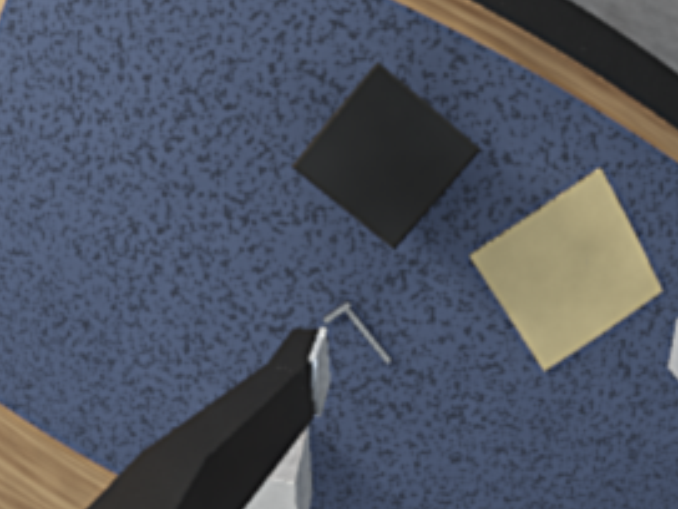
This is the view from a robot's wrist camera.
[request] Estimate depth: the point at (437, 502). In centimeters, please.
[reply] Maybe 32.3 cm.
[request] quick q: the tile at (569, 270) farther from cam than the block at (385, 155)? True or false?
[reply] True
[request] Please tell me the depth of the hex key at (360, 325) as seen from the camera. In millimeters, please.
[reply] It's 287 mm away.
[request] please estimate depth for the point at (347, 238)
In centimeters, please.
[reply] The camera is 27.9 cm from the point at (347, 238).
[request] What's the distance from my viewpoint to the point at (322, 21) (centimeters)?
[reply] It's 25.0 cm away.
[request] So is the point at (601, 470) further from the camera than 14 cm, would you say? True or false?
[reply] True
